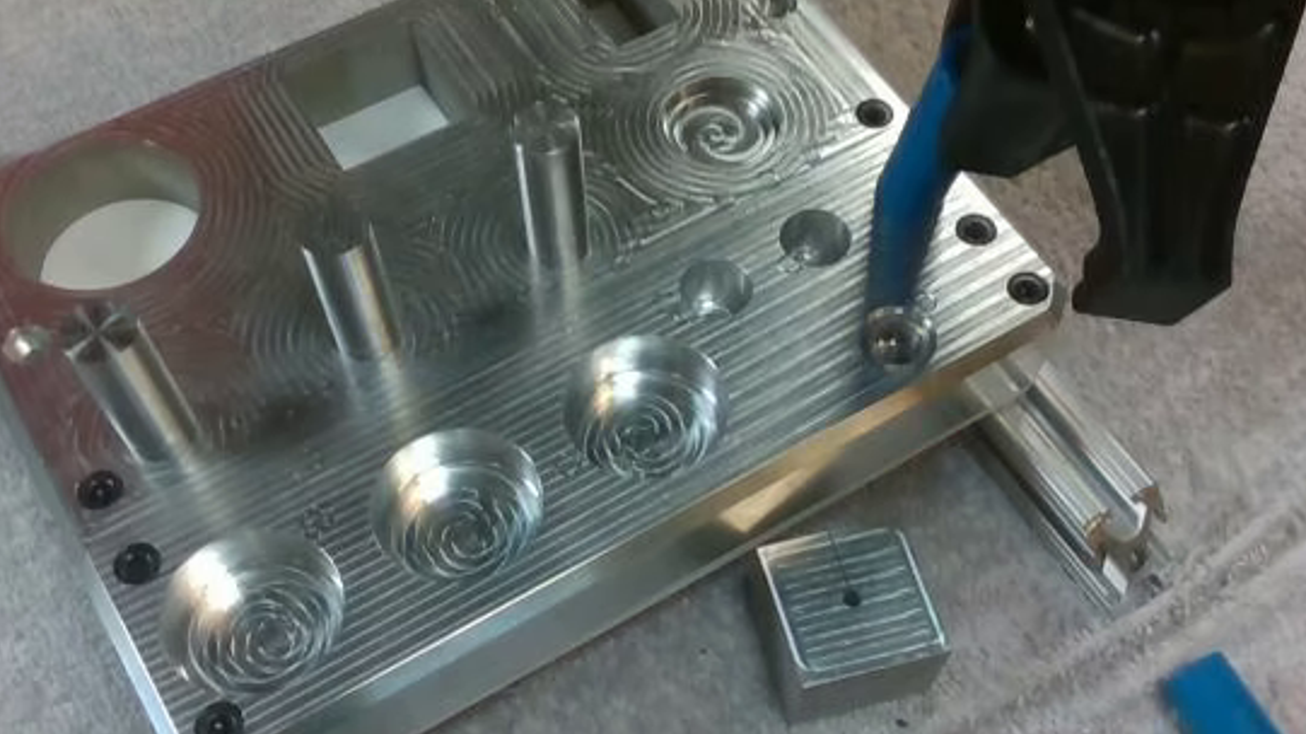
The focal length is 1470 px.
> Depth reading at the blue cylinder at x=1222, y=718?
About 372 millimeters.
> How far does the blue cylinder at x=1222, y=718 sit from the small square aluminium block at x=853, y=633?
About 96 millimeters.
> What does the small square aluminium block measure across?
About 43 millimeters.
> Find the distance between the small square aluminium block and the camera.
About 364 millimeters.
